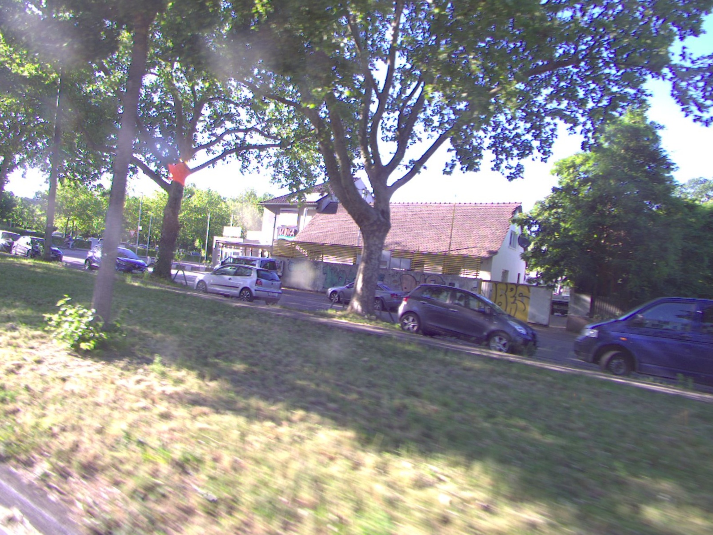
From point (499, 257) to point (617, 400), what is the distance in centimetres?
2091

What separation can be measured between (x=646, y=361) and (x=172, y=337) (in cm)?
932

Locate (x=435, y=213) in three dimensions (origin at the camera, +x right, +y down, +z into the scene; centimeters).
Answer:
(546, -360, 3053)

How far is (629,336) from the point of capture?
941 cm

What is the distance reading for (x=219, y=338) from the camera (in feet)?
24.6

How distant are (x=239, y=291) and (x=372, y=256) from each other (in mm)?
5963

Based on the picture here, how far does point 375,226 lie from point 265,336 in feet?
21.4

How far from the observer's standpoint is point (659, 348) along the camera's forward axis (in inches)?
357

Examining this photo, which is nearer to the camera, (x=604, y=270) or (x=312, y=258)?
(x=604, y=270)

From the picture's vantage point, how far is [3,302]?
8.53 m

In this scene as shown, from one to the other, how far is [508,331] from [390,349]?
4.15 metres

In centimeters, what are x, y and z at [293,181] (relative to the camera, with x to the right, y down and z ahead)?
(-338, -445, 2377)

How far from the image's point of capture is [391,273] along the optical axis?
87.7ft

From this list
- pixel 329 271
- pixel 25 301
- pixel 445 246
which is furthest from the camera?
pixel 329 271

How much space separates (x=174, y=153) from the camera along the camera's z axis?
2139 centimetres

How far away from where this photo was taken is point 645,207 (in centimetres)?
1831

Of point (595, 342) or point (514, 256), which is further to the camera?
point (514, 256)

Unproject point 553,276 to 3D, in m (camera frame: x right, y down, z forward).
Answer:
(8.73, 0.40, 19.59)

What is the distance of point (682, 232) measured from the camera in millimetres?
18991

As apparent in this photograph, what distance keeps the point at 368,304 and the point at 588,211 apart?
1193 centimetres

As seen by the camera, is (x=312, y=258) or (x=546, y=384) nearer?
(x=546, y=384)

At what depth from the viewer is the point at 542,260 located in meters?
21.1

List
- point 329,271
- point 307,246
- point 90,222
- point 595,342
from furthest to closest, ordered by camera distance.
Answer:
point 90,222
point 307,246
point 329,271
point 595,342
